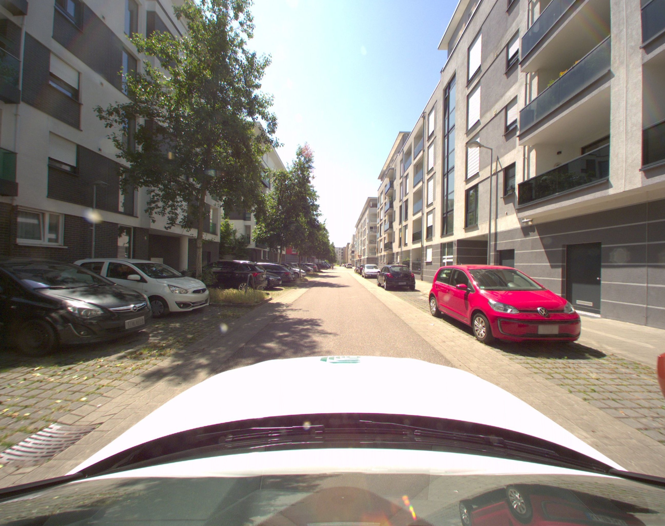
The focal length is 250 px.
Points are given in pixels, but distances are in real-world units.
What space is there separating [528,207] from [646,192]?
122 inches

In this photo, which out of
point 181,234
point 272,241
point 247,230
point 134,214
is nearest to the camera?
point 134,214

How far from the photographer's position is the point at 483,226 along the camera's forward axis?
42.7ft

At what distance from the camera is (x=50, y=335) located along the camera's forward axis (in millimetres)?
3840

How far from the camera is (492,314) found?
4499 millimetres

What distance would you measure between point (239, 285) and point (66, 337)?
751 centimetres

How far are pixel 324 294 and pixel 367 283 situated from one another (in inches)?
289

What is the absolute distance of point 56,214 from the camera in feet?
30.9

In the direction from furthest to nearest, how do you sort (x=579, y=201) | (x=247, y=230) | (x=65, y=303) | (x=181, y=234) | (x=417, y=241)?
(x=247, y=230)
(x=417, y=241)
(x=181, y=234)
(x=579, y=201)
(x=65, y=303)

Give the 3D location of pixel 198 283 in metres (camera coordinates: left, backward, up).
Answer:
(4.08, -7.31, -0.65)

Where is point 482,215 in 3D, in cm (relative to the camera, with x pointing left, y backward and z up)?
(-767, -1311, 241)

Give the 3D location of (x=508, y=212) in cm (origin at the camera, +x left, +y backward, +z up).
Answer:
(-766, -1114, 219)

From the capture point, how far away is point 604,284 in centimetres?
700

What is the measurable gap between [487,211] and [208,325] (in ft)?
43.6

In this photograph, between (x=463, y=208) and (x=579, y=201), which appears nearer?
(x=579, y=201)

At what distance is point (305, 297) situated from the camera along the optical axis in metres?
11.1

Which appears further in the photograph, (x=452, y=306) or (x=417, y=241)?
(x=417, y=241)

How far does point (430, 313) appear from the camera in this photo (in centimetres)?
744

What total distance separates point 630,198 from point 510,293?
5114 millimetres

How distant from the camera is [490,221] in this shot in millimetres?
12097

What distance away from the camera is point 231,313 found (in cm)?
725

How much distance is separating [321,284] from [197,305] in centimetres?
1165

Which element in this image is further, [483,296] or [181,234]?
[181,234]
